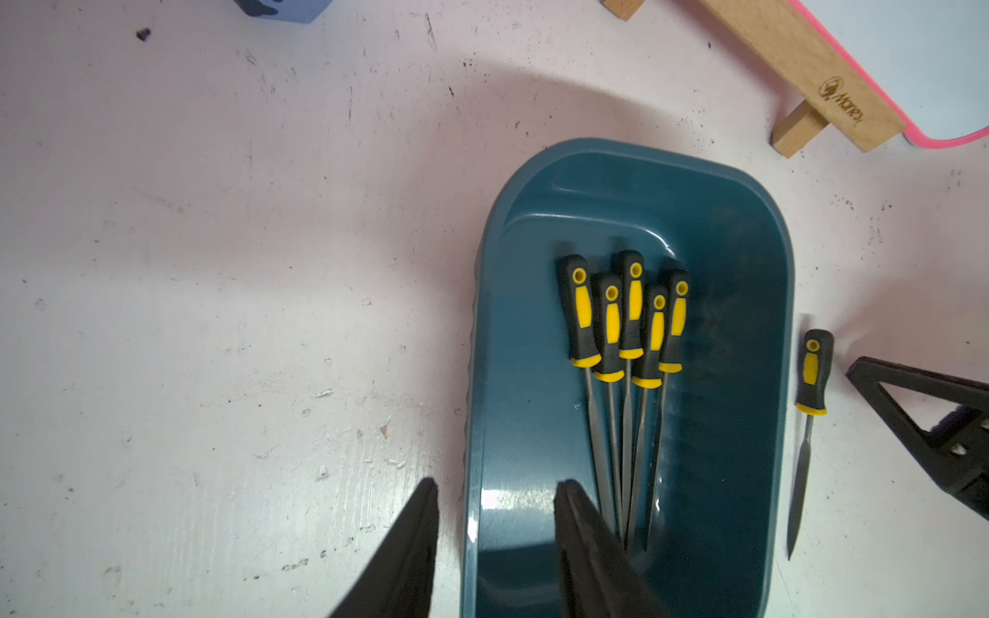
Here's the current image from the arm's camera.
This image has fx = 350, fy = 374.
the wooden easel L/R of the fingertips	right
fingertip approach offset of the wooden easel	15.8 cm
